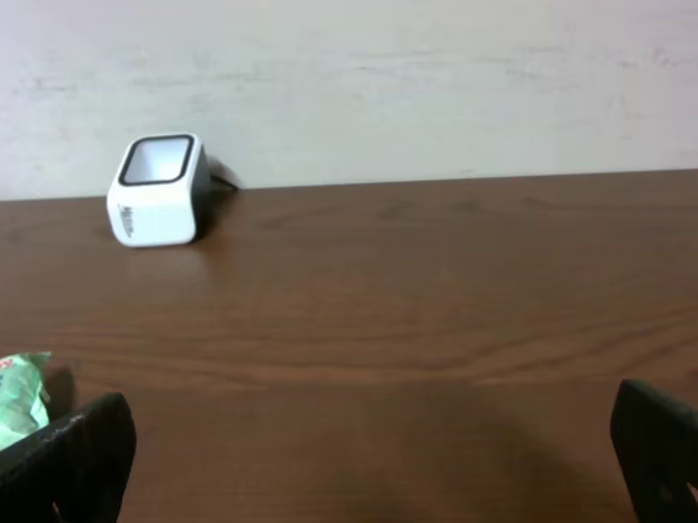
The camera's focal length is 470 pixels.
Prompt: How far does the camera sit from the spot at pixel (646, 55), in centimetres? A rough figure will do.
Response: 51 cm

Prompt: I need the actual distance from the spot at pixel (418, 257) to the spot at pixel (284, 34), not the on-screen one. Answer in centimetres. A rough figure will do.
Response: 29 cm

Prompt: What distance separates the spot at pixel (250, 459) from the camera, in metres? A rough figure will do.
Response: 0.28 m

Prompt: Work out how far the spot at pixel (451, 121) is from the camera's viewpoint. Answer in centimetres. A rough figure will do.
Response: 56 cm

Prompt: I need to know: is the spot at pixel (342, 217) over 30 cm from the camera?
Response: Yes

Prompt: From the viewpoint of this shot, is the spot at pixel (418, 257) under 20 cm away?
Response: No

